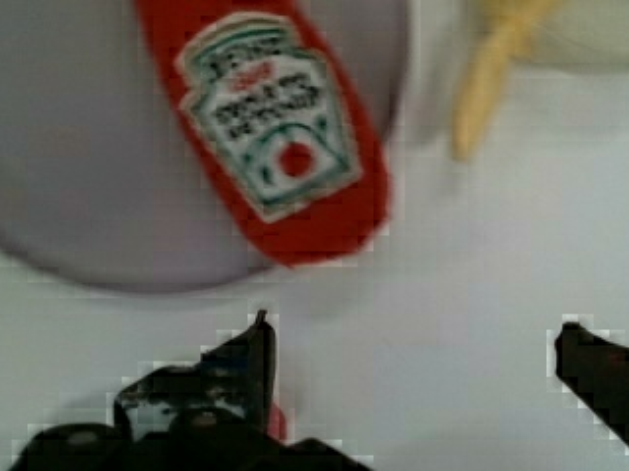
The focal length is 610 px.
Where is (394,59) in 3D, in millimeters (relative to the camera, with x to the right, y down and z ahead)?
(40, -88, 305)

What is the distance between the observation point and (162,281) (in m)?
0.279

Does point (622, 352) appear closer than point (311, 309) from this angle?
Yes

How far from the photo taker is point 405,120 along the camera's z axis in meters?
0.301

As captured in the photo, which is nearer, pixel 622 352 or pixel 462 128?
pixel 622 352

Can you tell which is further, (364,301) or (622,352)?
(364,301)

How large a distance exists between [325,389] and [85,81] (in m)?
0.184

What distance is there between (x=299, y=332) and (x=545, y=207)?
0.133m

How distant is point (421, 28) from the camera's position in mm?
307

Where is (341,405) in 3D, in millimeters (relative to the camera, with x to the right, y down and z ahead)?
(12, 77, 278)

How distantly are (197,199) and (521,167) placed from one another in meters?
0.158

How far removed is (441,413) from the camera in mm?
279

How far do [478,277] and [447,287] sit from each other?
1.6 cm

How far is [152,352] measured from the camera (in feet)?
0.908

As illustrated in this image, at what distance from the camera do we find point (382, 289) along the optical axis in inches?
11.29

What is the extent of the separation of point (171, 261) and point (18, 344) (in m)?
0.078

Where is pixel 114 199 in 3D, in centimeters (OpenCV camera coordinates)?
(-9.3, -1.7, 28.0)

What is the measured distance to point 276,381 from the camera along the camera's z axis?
0.915 feet

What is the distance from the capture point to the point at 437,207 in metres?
0.294

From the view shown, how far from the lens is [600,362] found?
147 mm

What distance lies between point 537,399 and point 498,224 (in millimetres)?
82
